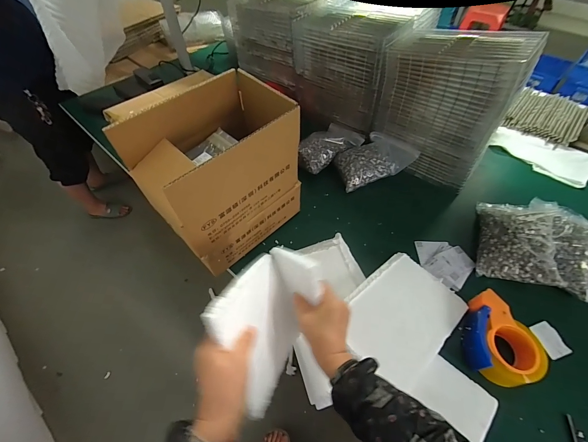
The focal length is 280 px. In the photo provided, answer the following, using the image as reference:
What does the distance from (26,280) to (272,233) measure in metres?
1.614

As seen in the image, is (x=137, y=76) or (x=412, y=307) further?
(x=137, y=76)

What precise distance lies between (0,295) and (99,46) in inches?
52.13

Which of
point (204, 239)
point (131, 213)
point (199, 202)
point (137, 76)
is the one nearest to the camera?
point (199, 202)

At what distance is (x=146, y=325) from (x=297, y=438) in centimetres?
100.1

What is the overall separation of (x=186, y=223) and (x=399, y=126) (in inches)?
24.23

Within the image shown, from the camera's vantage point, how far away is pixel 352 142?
32.78 inches

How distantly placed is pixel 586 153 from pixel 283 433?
4.483 feet

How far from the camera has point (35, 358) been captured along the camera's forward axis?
1236mm

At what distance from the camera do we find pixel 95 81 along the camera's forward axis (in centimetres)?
113.6

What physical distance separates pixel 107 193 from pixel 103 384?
115.2 cm

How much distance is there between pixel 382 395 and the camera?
31.2 centimetres

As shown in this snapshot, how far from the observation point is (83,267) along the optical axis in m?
1.604

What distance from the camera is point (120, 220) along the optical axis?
1.744m

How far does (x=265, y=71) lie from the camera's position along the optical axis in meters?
1.011

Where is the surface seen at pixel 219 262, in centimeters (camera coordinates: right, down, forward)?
(-15.4, 8.6, 58.0)

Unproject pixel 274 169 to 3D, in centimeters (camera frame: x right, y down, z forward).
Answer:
(-3.6, -9.6, 52.3)

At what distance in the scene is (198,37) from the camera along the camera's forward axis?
140.1 centimetres

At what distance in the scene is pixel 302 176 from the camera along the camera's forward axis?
796mm

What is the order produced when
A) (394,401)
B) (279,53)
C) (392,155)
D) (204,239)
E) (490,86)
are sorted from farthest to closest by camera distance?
(279,53) → (392,155) → (490,86) → (204,239) → (394,401)

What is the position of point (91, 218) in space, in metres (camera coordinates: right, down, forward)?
(-1.238, -0.017, 1.715)

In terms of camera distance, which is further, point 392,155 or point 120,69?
point 120,69
